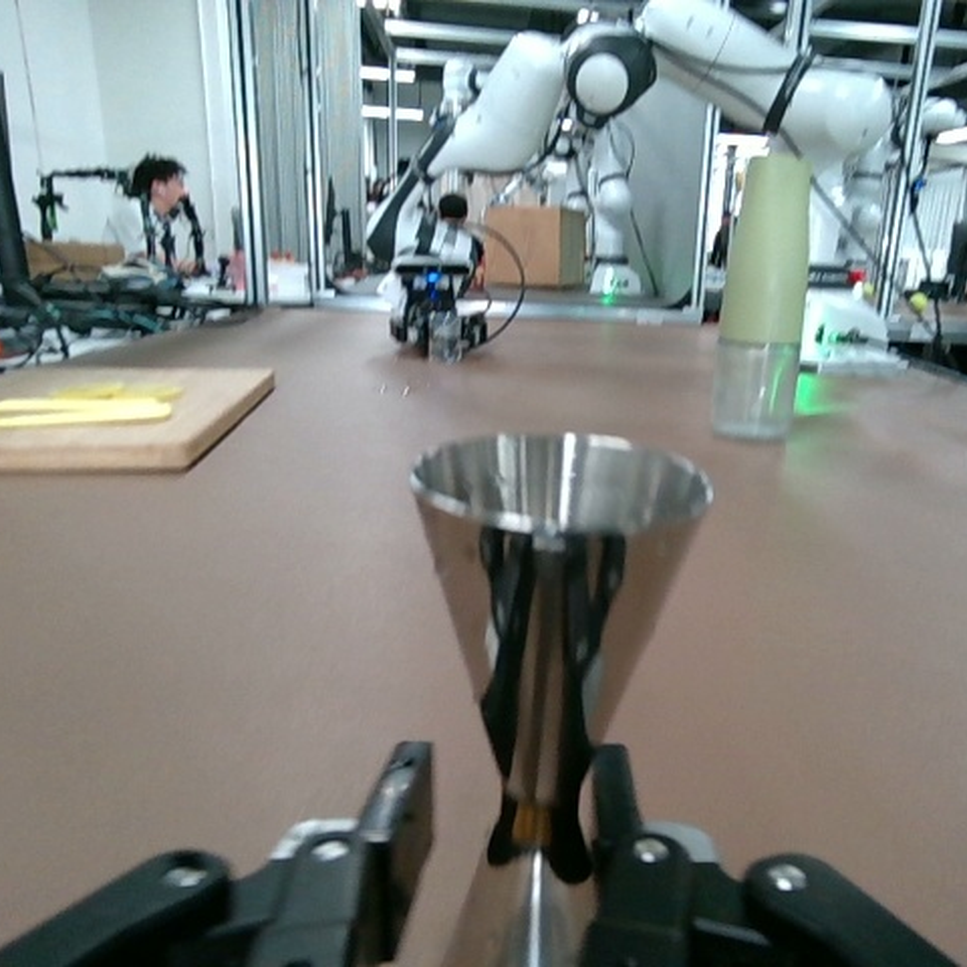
Tell me whether the shiny steel conical jigger sits left of the fingers. Yes or no?

No.

